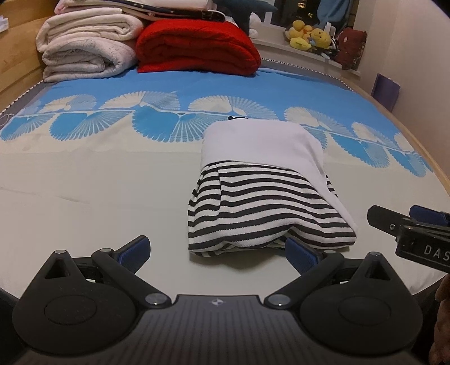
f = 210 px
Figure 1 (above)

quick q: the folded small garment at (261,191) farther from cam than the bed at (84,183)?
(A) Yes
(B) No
(B)

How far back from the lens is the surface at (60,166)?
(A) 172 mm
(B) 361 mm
(B)

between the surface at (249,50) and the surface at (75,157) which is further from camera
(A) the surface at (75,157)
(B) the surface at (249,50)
(B)

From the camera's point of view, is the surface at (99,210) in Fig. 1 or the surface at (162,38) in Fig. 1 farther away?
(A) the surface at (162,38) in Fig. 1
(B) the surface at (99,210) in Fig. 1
(A)

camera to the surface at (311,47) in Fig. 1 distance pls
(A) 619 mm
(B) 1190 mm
(B)

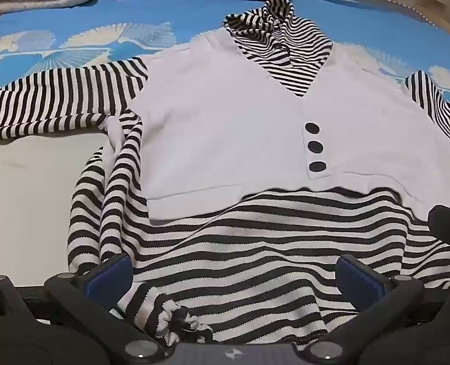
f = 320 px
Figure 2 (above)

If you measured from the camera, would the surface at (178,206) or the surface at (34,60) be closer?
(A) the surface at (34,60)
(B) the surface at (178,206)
(B)

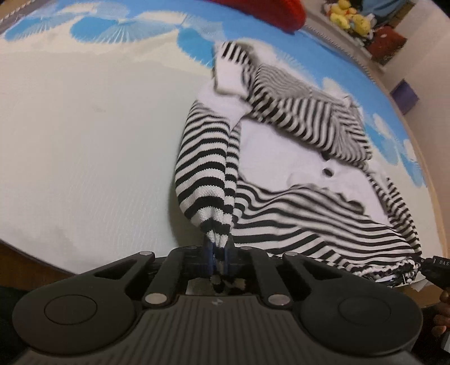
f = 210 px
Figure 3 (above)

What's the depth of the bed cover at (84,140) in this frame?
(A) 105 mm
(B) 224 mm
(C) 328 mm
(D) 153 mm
(B)

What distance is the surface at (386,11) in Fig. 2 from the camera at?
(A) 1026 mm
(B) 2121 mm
(A)

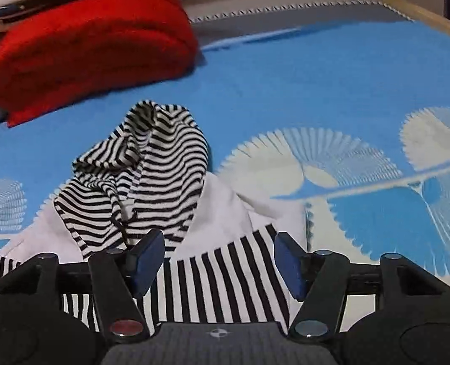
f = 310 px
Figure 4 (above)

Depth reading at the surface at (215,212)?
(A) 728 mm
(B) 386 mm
(B)

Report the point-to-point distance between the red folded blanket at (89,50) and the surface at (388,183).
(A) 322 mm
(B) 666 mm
(B)

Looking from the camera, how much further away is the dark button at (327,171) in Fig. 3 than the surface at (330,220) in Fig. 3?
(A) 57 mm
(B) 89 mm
(A)

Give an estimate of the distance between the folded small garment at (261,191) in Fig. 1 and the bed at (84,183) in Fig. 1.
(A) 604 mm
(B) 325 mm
(B)

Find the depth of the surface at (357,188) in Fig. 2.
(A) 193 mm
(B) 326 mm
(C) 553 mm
(B)

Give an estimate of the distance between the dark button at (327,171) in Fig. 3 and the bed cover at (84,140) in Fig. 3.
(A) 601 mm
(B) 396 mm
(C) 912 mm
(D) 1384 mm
(B)

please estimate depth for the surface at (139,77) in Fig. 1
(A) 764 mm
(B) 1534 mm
(A)

